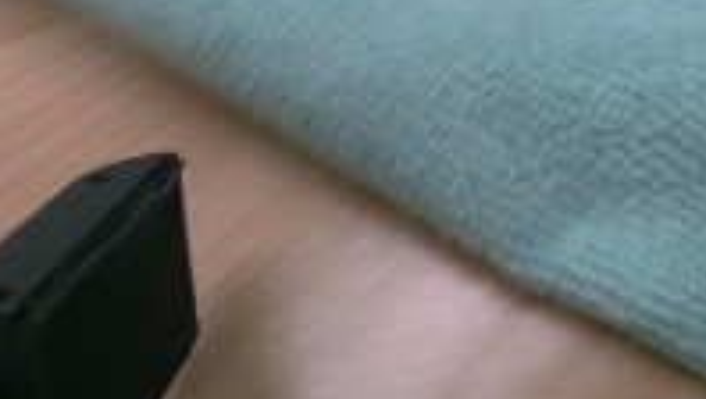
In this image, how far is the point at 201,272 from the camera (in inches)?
4.56

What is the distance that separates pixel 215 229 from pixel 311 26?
3.4cm

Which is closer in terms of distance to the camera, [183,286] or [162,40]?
[183,286]

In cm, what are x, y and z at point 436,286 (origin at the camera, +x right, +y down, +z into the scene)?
(1.2, 1.2, 10.9)

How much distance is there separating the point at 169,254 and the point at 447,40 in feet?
0.145

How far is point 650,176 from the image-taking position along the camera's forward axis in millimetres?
92

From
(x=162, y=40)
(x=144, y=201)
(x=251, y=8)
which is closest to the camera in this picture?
(x=144, y=201)

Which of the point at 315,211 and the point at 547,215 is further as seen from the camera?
the point at 315,211

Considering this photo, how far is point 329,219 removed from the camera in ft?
0.381

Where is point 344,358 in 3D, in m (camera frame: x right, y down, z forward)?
(-0.001, 0.022, 0.106)

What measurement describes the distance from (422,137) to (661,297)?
36mm

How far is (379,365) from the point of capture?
105 millimetres

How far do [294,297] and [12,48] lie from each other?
0.070 metres

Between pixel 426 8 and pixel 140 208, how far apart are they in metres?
0.046

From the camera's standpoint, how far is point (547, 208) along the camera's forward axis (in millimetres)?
95

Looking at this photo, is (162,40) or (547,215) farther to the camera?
(162,40)

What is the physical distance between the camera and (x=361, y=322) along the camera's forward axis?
10.8cm

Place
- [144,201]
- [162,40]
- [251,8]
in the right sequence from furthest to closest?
[162,40] > [251,8] > [144,201]

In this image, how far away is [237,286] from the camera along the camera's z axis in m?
0.114

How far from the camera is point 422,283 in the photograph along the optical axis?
0.358 feet

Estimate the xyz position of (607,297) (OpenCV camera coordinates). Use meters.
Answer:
(0.034, 0.013, 0.099)

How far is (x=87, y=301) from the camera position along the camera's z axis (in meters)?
0.072
